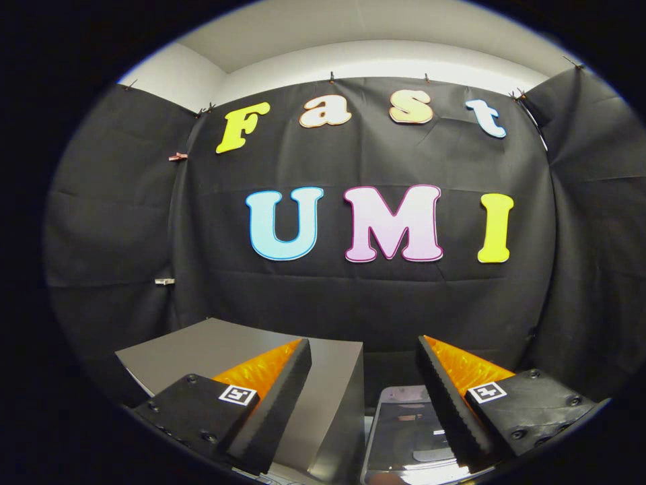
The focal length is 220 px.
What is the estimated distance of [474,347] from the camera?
58.1 centimetres

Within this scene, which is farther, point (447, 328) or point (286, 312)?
point (286, 312)

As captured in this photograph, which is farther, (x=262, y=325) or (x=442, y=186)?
(x=262, y=325)

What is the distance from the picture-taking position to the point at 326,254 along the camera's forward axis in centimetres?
76.8

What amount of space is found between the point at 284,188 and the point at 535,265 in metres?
1.034

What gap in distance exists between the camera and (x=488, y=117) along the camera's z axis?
2.001 feet

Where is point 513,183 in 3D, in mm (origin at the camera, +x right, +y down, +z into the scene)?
(703, -277, 575)

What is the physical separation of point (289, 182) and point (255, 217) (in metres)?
0.210

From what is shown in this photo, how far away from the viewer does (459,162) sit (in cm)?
64.6

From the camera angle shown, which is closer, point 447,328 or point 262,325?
point 447,328

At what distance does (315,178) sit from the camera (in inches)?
31.46

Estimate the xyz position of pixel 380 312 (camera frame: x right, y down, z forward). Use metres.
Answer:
(0.190, 0.277, 0.700)

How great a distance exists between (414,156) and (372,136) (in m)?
0.188

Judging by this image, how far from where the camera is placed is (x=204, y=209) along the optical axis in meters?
0.952

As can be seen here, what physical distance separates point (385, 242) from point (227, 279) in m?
0.681

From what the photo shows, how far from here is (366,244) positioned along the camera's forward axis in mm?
730

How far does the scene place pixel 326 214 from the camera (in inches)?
30.60

